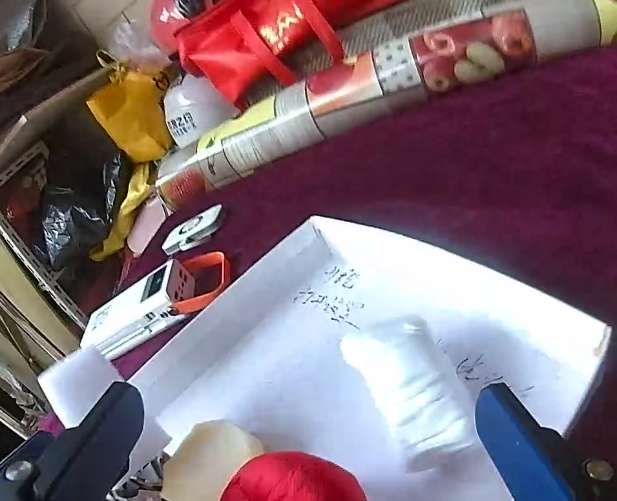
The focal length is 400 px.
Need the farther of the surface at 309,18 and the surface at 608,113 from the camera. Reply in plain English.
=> The surface at 309,18 is the more distant one.
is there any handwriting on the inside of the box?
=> yes, there's some dark handwriting inside it.
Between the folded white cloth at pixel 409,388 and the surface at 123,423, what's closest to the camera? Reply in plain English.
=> It looks like the surface at 123,423 is nearer.
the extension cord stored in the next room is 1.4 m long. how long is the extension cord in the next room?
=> 1.4 m
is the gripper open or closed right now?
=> it's open
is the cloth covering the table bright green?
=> no, it's a dark purple-maroon color.
